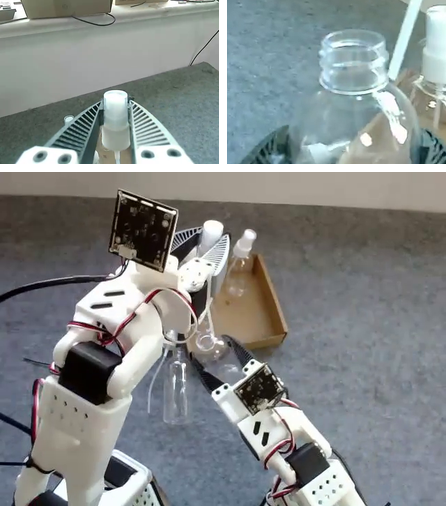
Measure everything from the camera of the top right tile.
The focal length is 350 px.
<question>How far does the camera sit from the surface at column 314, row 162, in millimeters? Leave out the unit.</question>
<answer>110</answer>
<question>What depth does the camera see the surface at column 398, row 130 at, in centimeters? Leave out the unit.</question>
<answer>10.7</answer>
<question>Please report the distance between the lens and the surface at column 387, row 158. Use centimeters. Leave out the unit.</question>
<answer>10.8</answer>
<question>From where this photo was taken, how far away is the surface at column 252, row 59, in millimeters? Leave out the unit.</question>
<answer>365</answer>
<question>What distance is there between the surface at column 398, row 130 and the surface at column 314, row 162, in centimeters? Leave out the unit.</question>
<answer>2.8</answer>
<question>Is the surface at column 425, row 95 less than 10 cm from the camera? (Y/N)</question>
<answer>N</answer>
